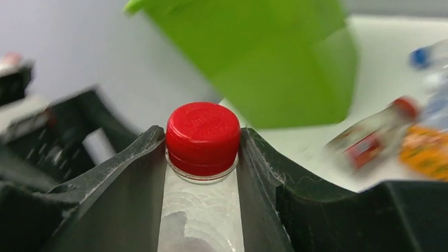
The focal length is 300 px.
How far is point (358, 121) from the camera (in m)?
0.53
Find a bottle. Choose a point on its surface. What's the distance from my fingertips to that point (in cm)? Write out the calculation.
Where the fingertips would meet: at (201, 133), depth ≈ 14.9 cm
Bottle: at (372, 138), depth ≈ 43.4 cm
Forward = object depth - fingertip depth = 43.4 - 14.9 = 28.5 cm
Right of the fingertips ≈ 24.5 cm
Down from the fingertips ≈ 4.3 cm
Distance = sqrt(forward^2 + right^2 + down^2) = sqrt(28.5^2 + 24.5^2 + 4.3^2) = 37.8 cm
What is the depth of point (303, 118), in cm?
57.5
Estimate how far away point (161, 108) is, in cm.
83.4
